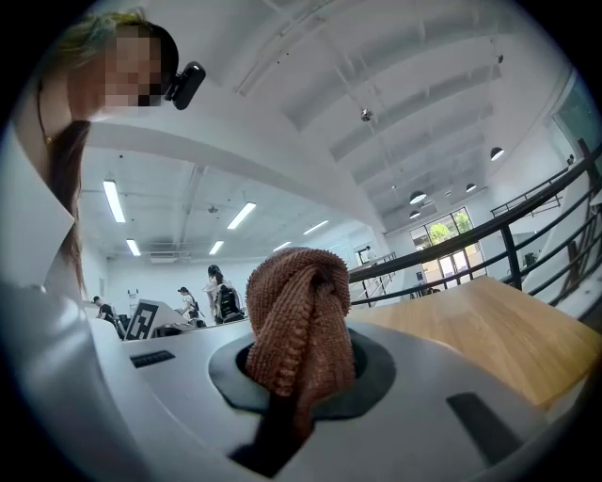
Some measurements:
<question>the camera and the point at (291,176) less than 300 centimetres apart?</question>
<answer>yes</answer>
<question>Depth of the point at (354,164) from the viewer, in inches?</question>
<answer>151.8 inches</answer>
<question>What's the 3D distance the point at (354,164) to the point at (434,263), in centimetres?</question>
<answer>712.5 centimetres</answer>
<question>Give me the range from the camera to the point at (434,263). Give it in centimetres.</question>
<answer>625.7 centimetres</answer>
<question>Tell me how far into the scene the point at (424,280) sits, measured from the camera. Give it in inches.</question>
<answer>253.0 inches</answer>
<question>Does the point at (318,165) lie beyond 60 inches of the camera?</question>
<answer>yes</answer>
